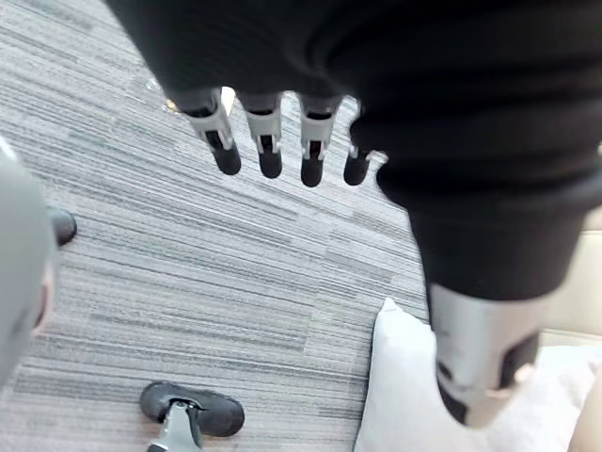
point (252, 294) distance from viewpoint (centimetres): 57.1
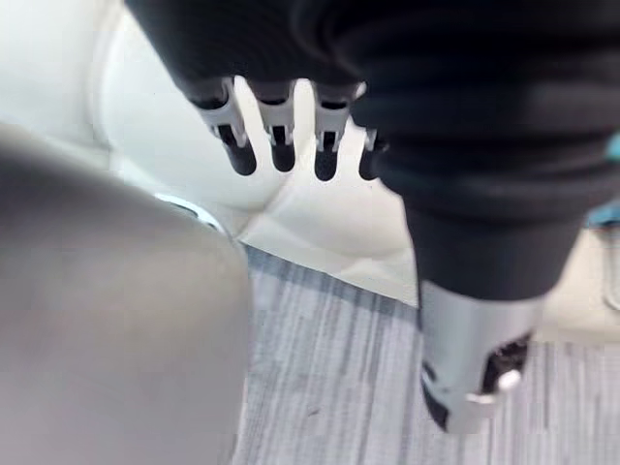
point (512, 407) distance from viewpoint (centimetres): 82.2
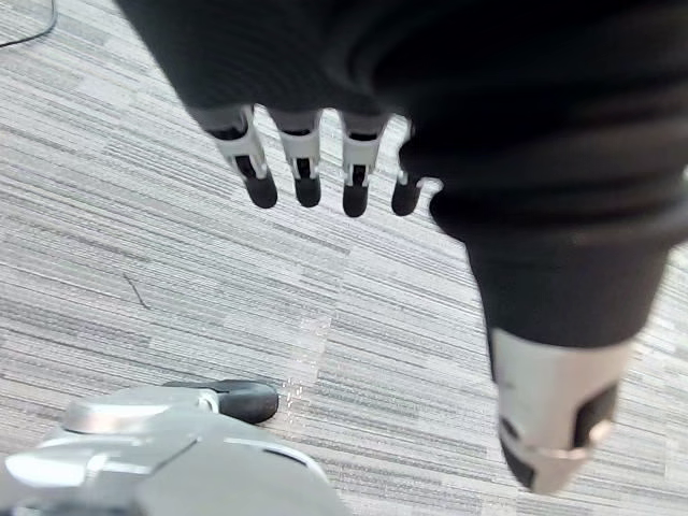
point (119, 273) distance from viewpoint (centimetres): 52.0
